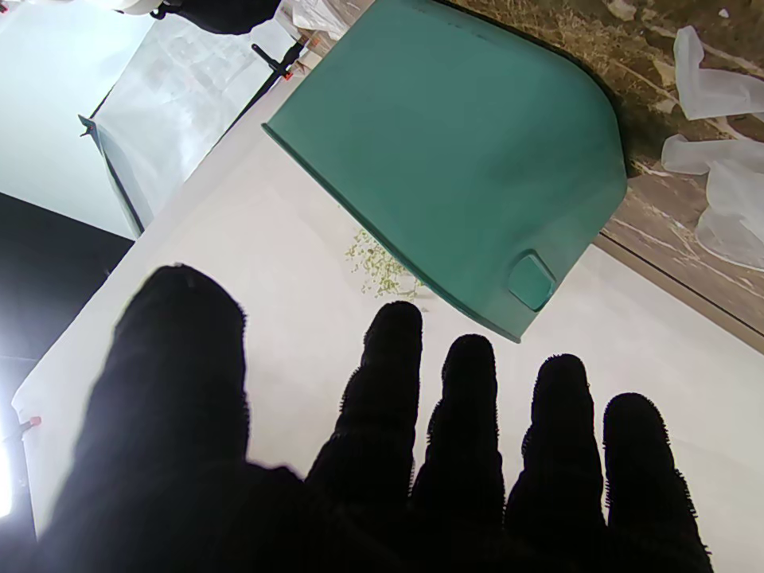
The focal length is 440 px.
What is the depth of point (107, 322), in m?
1.030
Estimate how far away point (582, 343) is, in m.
0.550
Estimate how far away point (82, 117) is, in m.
2.096
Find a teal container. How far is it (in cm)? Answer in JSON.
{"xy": [445, 124], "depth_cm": 25.3}
